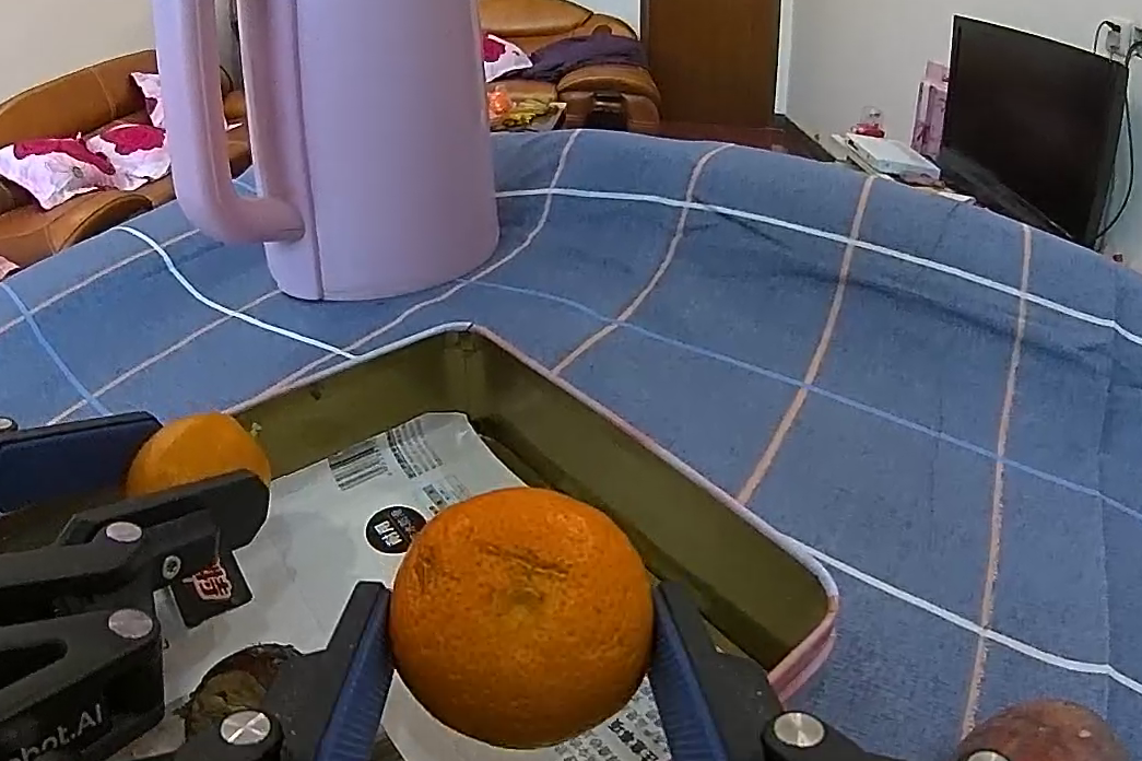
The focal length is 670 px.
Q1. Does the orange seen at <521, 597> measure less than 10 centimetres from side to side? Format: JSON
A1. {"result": true}

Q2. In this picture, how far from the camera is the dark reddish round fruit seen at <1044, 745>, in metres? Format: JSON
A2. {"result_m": 0.090}

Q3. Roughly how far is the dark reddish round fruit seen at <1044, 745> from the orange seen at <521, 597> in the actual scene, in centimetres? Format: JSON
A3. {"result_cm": 11.1}

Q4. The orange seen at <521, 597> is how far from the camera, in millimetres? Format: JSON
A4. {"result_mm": 99}

